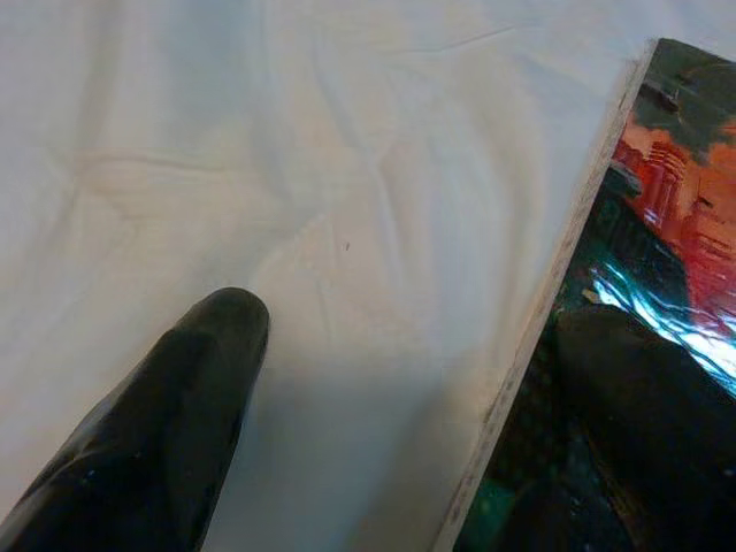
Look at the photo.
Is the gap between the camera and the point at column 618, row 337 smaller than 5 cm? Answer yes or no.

no

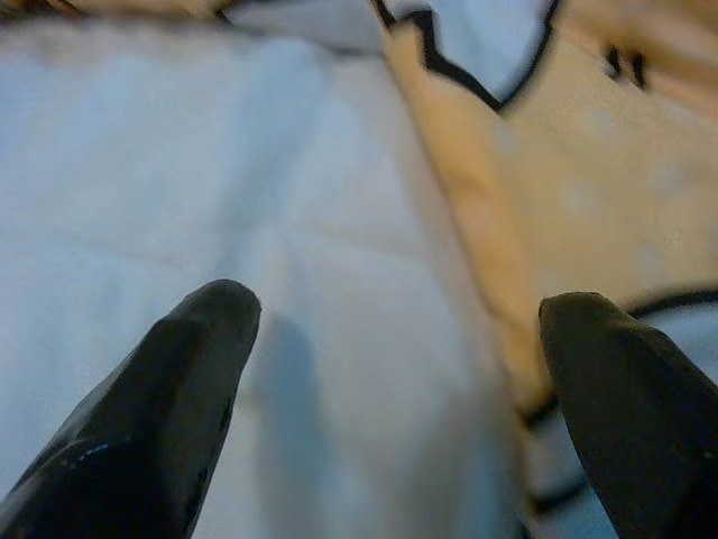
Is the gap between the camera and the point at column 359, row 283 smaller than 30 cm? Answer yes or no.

yes

